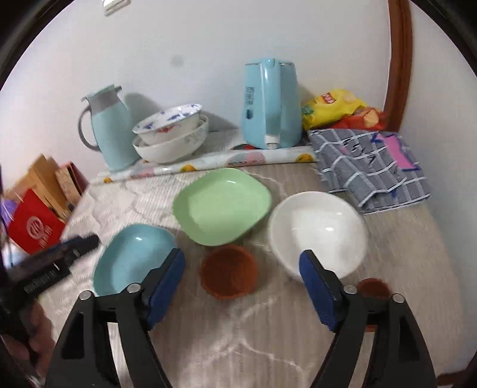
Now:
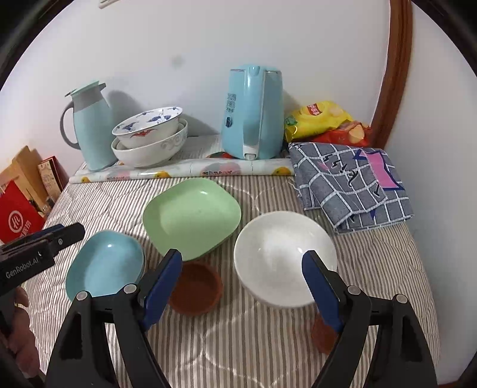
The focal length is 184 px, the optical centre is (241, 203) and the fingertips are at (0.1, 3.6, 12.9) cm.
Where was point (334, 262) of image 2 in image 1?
[363, 240]
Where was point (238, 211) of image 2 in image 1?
[267, 197]
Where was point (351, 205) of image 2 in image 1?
[373, 185]
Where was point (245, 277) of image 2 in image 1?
[280, 258]
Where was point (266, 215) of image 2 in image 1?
[294, 197]
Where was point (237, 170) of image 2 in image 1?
[262, 159]
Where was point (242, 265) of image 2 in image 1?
[275, 247]
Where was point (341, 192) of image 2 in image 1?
[363, 173]
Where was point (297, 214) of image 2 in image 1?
[324, 194]
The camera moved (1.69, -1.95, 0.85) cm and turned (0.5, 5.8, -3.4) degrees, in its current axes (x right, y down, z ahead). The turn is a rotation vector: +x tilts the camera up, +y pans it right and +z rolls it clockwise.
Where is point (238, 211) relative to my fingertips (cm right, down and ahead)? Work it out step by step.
Match in image 1: (267, 197)
Lens distortion: too large to triangulate
Depth ≈ 27.7 cm
Right of the camera = (x - centre x) · depth / focal length = (238 - 241) · 27.7 / 184 = -0.5 cm
Down from the camera = (y - centre y) · depth / focal length = (211 - 203) · 27.7 / 184 = 1.2 cm
Offset = (right, down, depth) - fingertips = (-0.5, 1.2, 27.7) - (0.1, 3.6, 12.9) = (-0.6, -2.4, 14.8) cm
Between the fingers? no
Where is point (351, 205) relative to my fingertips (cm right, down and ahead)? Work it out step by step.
Match in image 1: (373, 185)
Lens distortion: too large to triangulate
Depth ≈ 25.0 cm
Right of the camera ≈ 16.9 cm
Down from the camera ≈ 0.4 cm
Offset = (right, down, depth) - fingertips = (16.9, 0.4, 25.0) - (0.1, 3.6, 12.9) = (16.8, -3.2, 12.1) cm
Between the fingers? no
